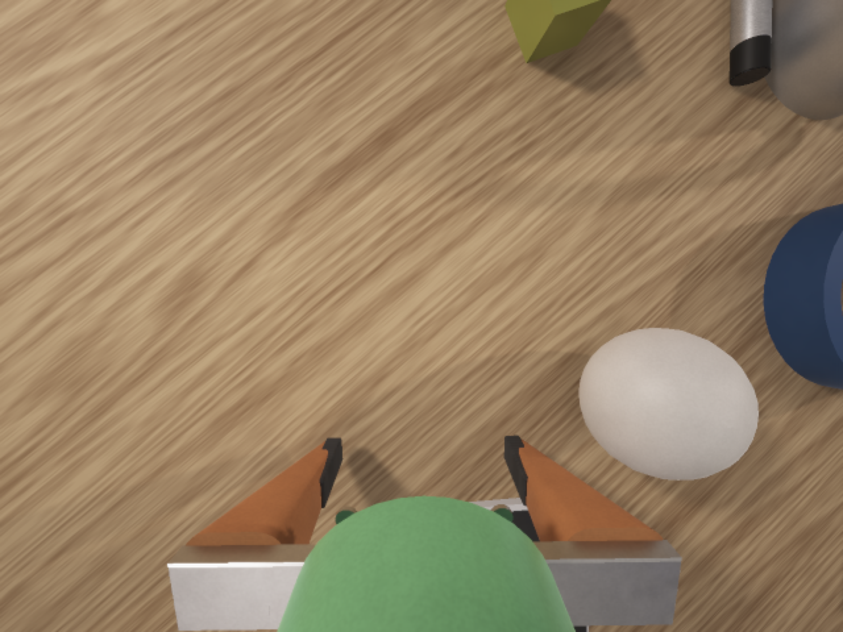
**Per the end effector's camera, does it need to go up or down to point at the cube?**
Up

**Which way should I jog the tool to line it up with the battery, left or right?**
Right

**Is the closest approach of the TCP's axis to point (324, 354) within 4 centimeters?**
Nope

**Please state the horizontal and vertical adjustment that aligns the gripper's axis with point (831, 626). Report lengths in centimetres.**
21.3 centimeters right; 11.4 centimeters down

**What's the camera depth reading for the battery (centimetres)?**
16.0 centimeters

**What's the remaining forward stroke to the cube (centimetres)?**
2.4 centimeters

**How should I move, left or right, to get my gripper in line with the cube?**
Right

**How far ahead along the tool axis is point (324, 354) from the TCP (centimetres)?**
1.4 centimeters

